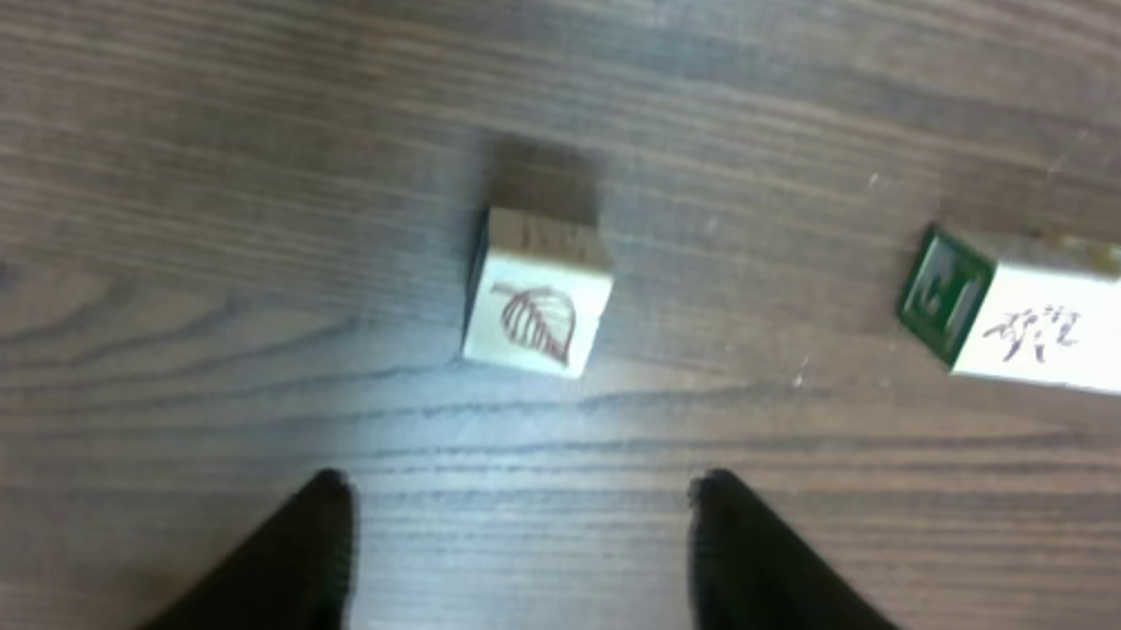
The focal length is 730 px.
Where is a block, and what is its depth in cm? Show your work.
Pixel: (543, 278)
Opposite edges: (524, 370), (553, 221)
Size in the image = sqrt((553 - 524)^2 + (370 - 221)^2) = 152 px
Real size: about 3.8 cm
Distance from the camera = focal length * real size / size in the image = 730 * 3.8 / 152 = 18.2 cm
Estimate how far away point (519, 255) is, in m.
0.166
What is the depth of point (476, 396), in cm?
21.4
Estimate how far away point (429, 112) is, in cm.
18.0
